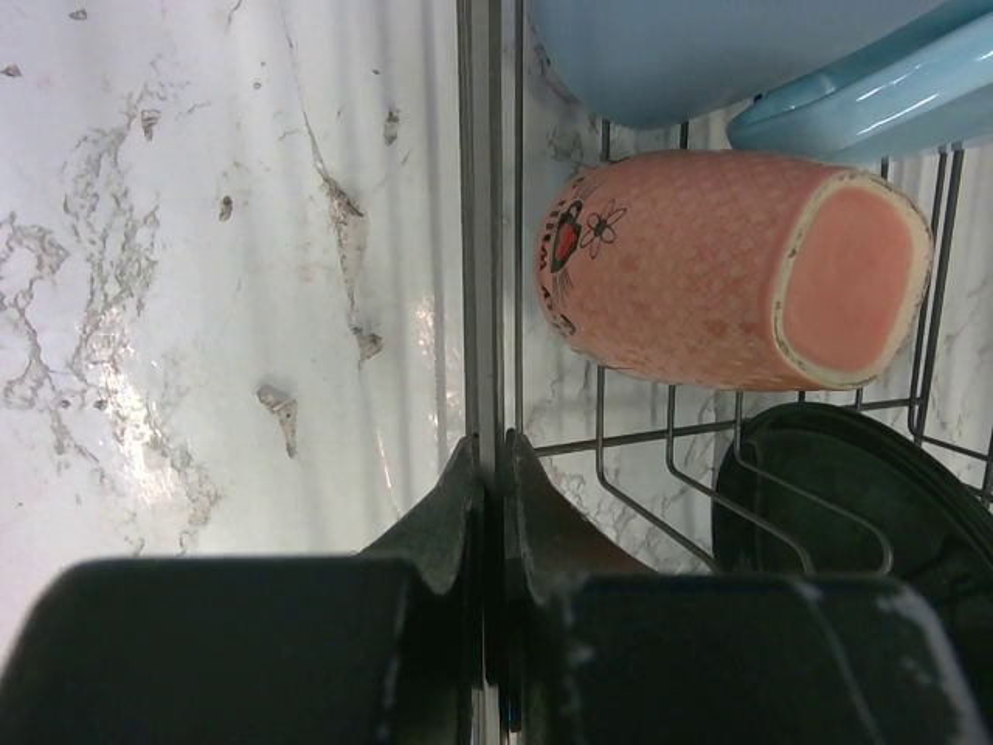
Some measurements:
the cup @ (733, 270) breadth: 5 cm
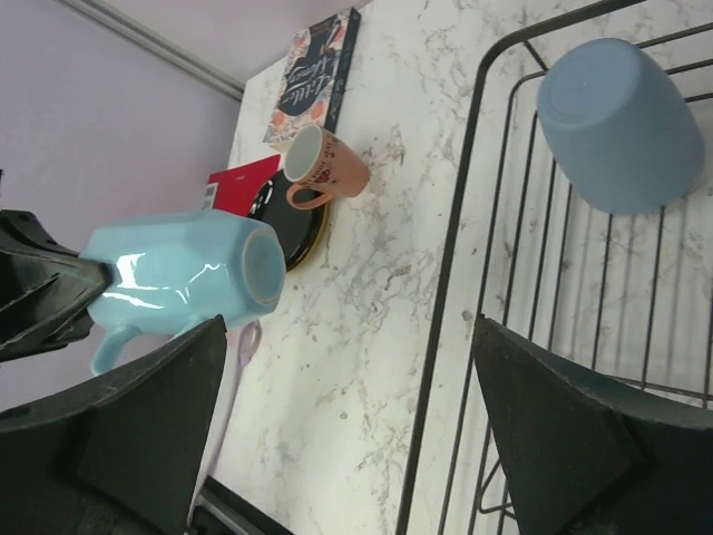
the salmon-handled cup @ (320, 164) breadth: 10 cm
